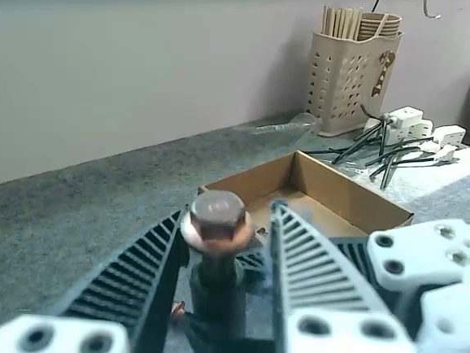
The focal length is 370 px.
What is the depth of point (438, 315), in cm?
9.2
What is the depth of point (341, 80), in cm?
58.2
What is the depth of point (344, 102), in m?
0.608
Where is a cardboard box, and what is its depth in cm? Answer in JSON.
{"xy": [344, 207], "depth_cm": 42.0}
